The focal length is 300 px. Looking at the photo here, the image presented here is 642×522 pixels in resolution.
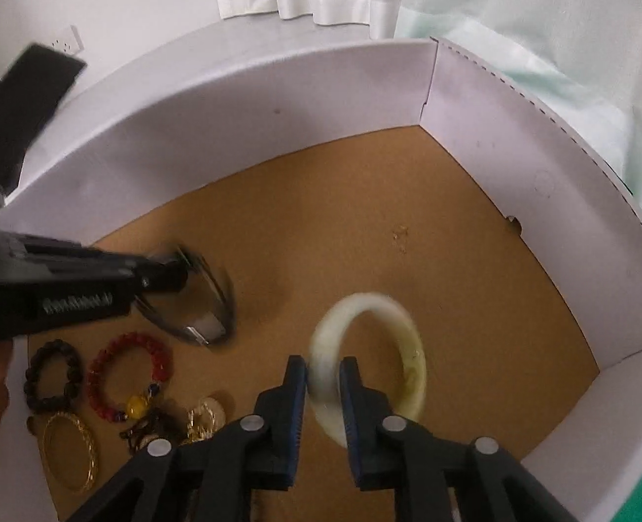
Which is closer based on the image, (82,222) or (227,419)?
(227,419)

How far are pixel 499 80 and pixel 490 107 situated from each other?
2.6cm

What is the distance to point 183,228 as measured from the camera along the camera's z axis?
22.2 centimetres

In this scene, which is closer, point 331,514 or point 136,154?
point 331,514

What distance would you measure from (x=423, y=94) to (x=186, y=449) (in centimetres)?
30.7

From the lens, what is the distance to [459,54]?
198 millimetres

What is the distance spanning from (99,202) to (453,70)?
324mm

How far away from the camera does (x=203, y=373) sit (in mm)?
170

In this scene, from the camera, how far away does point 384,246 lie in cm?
21.2

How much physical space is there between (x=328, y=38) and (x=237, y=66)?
39.5 centimetres

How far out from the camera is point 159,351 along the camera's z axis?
0.175 meters

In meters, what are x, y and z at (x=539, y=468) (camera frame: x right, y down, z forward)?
(0.150, 0.137, 0.130)

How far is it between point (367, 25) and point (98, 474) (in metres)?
0.770

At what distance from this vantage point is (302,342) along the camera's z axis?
0.179 m

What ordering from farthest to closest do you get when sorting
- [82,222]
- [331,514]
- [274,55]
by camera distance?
[82,222]
[274,55]
[331,514]

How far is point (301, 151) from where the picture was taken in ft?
0.853

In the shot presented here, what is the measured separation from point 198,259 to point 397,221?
14.7 cm

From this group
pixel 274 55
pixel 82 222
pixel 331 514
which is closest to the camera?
pixel 331 514

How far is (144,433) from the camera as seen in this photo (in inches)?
5.83

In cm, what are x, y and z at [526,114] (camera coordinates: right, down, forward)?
(15.4, -11.4, 17.2)

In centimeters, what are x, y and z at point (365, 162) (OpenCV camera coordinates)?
(3.8, -8.6, 25.3)

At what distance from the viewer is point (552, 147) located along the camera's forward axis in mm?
164

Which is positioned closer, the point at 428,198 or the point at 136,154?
the point at 136,154
